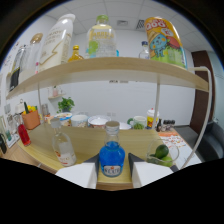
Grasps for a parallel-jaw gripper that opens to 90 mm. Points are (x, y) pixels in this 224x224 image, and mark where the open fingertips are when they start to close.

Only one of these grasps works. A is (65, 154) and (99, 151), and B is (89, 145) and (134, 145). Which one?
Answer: B

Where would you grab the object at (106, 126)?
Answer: [[91, 150], [130, 137]]

